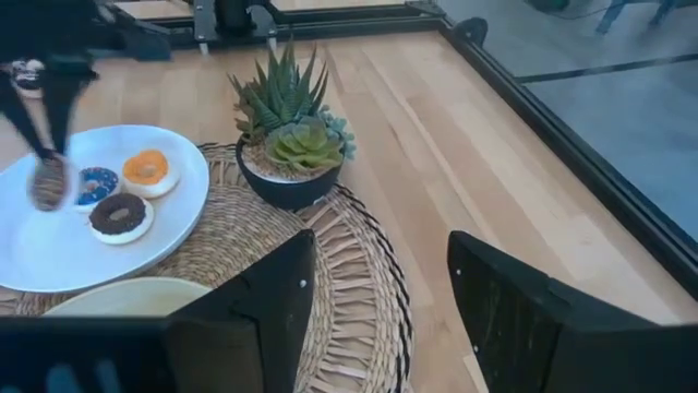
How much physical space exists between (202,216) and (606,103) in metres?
2.374

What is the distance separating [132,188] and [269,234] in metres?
0.141

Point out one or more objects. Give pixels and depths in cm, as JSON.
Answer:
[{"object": "plant", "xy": [286, 120], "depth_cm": 32.5}]

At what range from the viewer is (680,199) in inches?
61.25

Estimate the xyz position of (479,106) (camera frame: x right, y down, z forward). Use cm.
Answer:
(18.6, -12.9, 50.8)

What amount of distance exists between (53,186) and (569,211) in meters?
0.484

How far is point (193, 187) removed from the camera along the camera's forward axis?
361 mm

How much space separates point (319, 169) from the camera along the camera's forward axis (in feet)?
1.015

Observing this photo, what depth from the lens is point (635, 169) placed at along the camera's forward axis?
5.457 feet

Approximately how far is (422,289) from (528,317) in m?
0.263

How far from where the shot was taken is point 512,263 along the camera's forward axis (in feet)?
0.272

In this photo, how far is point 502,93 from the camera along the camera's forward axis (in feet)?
1.723

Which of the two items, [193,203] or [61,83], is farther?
[193,203]

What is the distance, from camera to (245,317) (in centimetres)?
6.1

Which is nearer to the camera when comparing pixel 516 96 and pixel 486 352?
pixel 486 352

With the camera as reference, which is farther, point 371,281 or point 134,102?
point 134,102

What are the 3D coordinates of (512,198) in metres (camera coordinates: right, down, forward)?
(0.182, 0.002, 0.397)

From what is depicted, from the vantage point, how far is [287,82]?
319 mm
